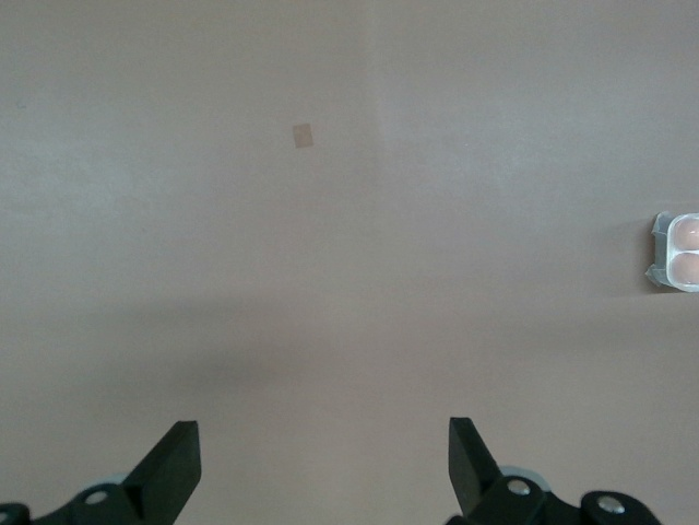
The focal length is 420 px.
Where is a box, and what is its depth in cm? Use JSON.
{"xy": [677, 253], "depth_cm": 55.2}
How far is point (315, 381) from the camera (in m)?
0.60
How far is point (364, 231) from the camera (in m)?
0.57
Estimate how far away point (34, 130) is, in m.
0.55
